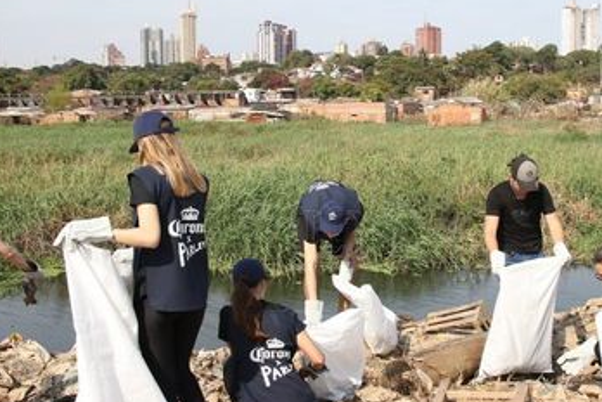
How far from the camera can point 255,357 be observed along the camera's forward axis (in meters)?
3.99

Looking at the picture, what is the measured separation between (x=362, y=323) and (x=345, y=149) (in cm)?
1533

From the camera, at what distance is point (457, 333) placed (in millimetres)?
5627

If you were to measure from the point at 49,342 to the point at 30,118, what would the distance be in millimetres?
36854

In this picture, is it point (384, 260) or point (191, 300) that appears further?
point (384, 260)

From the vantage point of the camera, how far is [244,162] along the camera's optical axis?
17.5 m

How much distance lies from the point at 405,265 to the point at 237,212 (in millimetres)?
2293

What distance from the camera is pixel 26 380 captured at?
16.8ft

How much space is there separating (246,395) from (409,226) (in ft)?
25.4

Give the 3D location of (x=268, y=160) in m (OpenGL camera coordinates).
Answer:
(-0.62, 0.80, -17.37)

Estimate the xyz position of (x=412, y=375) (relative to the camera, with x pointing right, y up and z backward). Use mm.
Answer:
(608, -948, -4764)

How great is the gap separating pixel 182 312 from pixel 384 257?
786cm

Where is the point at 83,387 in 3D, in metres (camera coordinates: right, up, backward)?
(-0.84, -0.72, -3.50)

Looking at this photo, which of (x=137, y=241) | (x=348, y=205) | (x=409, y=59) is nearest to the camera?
(x=137, y=241)

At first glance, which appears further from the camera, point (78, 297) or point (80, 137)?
point (80, 137)

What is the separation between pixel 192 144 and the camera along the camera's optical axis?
23.3 metres

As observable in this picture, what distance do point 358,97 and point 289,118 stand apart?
58.4 feet

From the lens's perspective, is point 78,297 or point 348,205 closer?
point 78,297

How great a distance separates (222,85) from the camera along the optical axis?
7483cm

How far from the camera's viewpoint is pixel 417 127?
31.7 m

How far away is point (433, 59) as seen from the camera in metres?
74.9

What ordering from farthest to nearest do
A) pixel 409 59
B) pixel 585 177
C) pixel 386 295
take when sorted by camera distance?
pixel 409 59
pixel 585 177
pixel 386 295

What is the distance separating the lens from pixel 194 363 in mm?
5349
